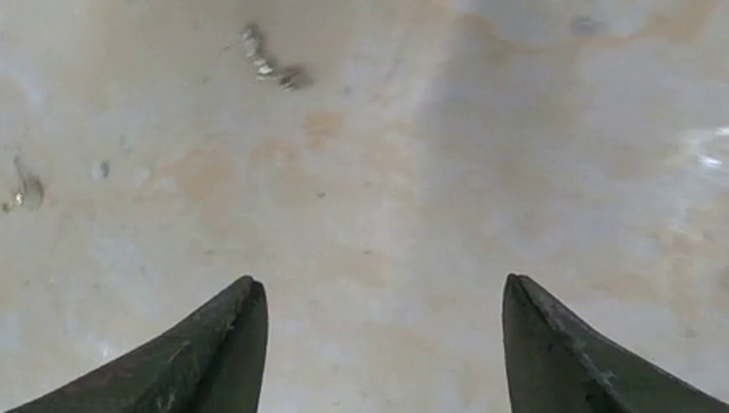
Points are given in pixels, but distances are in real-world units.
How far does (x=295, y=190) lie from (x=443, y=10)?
7.6 centimetres

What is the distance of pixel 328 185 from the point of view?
23.8 cm

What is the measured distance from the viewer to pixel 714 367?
0.22 m

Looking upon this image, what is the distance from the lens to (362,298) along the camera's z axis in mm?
248

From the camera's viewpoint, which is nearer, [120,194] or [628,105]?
[628,105]

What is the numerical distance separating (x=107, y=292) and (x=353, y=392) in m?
0.10

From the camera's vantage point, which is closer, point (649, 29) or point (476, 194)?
point (649, 29)

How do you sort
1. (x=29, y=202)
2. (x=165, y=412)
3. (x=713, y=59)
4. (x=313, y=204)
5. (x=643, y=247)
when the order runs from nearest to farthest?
1. (x=165, y=412)
2. (x=713, y=59)
3. (x=643, y=247)
4. (x=313, y=204)
5. (x=29, y=202)

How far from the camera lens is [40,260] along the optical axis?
0.917 ft

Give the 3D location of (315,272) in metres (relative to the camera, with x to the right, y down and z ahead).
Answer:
(-0.017, 0.022, 0.249)

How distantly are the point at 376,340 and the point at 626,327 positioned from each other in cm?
8.4

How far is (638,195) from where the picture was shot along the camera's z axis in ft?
0.69

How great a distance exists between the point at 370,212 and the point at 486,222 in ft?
0.12

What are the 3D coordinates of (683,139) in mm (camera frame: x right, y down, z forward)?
(92, -20, 203)

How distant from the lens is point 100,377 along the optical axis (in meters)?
0.09

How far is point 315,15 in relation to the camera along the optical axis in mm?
221

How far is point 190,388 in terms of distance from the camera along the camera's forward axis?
95mm

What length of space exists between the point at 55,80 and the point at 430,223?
13.9 cm

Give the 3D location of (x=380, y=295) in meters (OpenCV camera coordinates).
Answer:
(0.006, 0.030, 0.246)

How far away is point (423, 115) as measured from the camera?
0.728 feet

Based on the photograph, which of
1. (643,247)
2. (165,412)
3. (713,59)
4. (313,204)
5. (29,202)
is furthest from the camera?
(29,202)
